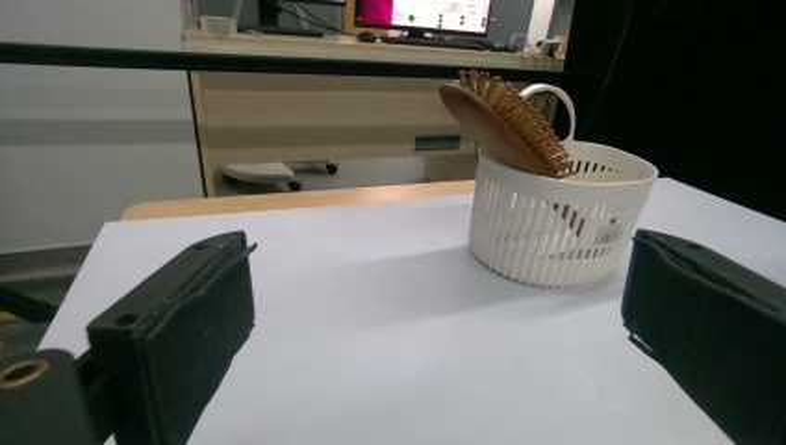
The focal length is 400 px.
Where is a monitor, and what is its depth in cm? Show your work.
Location: (462, 19)
Edge pixels: (354, 18), (490, 18)
Apparent size = 490 - 354 = 136 px
Real size: about 61.6 cm
Depth = focal length * real size / apparent size = 400 * 61.6 / 136 = 181.2 cm
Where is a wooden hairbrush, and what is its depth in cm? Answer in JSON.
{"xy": [484, 102], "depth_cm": 27.5}
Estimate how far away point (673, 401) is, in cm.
25.0
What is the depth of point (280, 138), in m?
1.452
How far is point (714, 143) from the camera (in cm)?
131.1
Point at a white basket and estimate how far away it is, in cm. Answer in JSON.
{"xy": [553, 227], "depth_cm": 32.0}
